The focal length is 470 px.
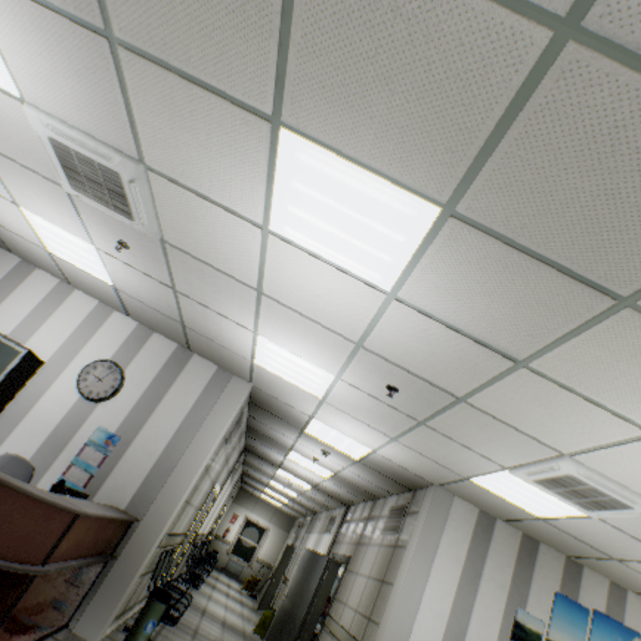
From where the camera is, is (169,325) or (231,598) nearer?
(169,325)

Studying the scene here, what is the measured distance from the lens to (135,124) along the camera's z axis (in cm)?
303

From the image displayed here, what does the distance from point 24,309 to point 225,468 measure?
5.16 m

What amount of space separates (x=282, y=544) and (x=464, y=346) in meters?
21.9

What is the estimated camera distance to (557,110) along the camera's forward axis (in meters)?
1.67

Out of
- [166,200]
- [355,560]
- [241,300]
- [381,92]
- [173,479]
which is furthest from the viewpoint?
[355,560]

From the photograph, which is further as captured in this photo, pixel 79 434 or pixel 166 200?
pixel 79 434

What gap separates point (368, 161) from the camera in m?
2.33

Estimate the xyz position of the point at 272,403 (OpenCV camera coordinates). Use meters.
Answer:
(-0.71, 1.23, 7.30)

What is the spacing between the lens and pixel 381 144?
2.19 meters

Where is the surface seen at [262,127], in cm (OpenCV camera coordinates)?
(-31, -104, 249)

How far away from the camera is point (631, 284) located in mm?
2192

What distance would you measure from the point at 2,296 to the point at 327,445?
17.3 ft

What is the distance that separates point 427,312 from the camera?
3252mm

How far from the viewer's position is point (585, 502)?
181 inches

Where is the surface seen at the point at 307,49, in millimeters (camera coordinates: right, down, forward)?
(-52, -1172, 1955)

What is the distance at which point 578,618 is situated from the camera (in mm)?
6398

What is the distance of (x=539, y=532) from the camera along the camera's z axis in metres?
6.33

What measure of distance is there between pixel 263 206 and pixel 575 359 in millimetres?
2203

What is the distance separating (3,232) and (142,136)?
4532 millimetres

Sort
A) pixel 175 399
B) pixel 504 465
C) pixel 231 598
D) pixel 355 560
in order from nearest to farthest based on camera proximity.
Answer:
pixel 504 465, pixel 175 399, pixel 355 560, pixel 231 598

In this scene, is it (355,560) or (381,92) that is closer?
(381,92)

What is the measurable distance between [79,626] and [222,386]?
3.02 metres
